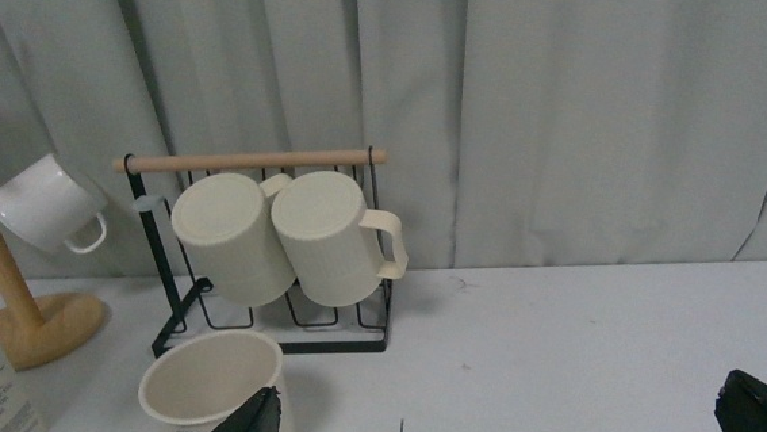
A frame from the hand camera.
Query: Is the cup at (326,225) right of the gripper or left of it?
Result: left
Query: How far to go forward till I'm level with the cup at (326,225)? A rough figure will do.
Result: roughly 0.30 meters
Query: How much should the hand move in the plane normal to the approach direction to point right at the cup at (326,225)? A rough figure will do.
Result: left: 0.09 meters and down: 0.11 meters
